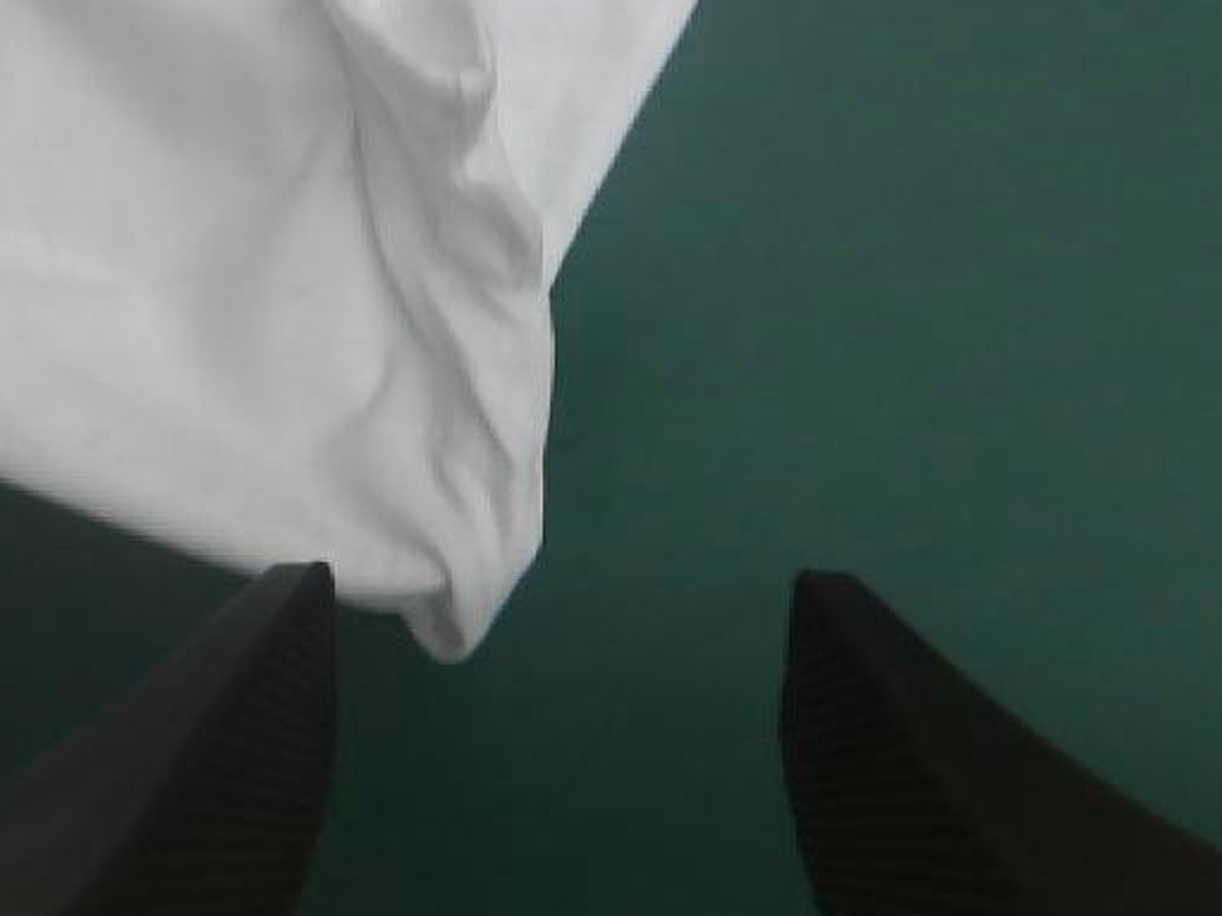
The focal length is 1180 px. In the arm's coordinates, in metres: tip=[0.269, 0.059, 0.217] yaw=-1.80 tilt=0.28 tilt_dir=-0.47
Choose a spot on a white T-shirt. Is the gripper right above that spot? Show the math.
White T-shirt: at (202, 139)
Spot straight below the gripper: (511, 440)
Gap right in the picture ≈ -0.064 m
Gap up in the picture ≈ 0.061 m
Picture right, in the arm's axes = (cos(yaw), sin(yaw)) = (cos(-1.80), sin(-1.80)) = (-0.227, -0.974)
Picture up, in the arm's axes = (-sin(yaw), cos(yaw)) = (0.974, -0.227)
Move = gap right × picture right + gap up × picture up = -0.064 × (-0.227, -0.974) + 0.061 × (0.974, -0.227) = (0.074, 0.048) m
New position = tip + move = (0.269, 0.059) + (0.074, 0.048) = (0.343, 0.107) m
Length of the move = √(0.074² + 0.048²) = 0.088 m
Lined up (within 0.02 m)? 0.088 ≥ 0.02, so no
